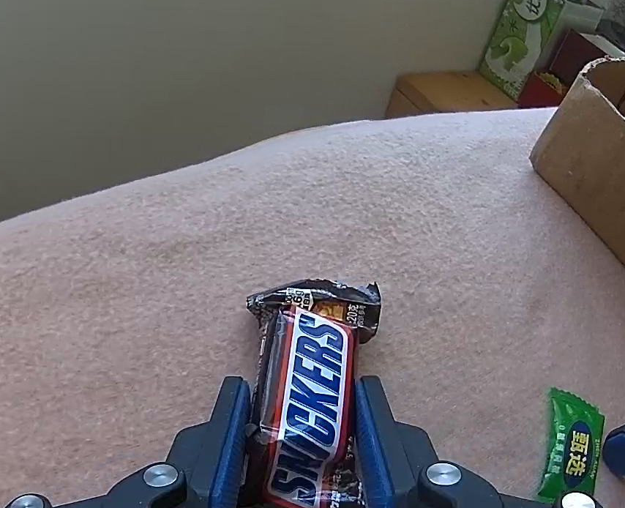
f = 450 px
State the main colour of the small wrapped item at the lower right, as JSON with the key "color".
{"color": "green"}
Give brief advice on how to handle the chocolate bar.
Grip gently by the sides; avoid crushing it
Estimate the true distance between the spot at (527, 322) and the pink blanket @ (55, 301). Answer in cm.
17 centimeters.
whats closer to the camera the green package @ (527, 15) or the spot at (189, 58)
The spot at (189, 58).
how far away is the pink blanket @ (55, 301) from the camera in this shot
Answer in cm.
13 centimeters.
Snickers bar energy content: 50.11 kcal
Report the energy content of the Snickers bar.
The Snickers bar has an energy content of 50.11 kcal.
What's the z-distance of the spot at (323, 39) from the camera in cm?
61 centimeters.
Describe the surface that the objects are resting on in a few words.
A soft, pale pinkish fabric surface
